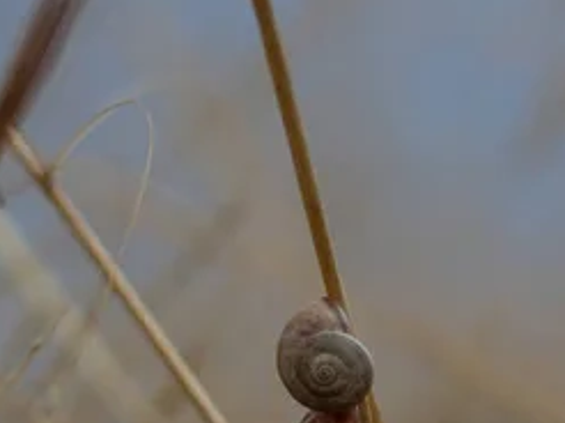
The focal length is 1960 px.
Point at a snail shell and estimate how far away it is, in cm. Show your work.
Position in the image: (324, 362)
Edge pixels: (299, 311), (347, 410)
Size in the image = √((347 − 299)² + (410 − 311)²) = 110 px
True size ≈ 1.3 cm
Depth = focal length × true size ÷ size in the image = 1960 × 1.3 ÷ 110 = 23.2 cm
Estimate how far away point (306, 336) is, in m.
0.238
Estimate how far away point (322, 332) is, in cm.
23.7
